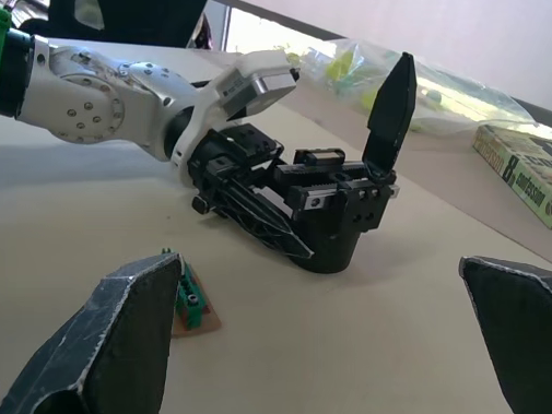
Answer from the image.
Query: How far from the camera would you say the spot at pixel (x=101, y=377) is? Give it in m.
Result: That's 0.061 m.
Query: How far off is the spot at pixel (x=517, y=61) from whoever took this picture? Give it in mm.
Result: Looks like 897 mm.
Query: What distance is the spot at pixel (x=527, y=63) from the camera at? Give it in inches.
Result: Around 34.9 in.
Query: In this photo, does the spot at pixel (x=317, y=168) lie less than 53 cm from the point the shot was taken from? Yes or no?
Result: Yes.
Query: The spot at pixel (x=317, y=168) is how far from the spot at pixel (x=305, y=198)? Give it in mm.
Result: About 36 mm.
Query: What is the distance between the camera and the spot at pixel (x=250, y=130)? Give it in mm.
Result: Roughly 318 mm.
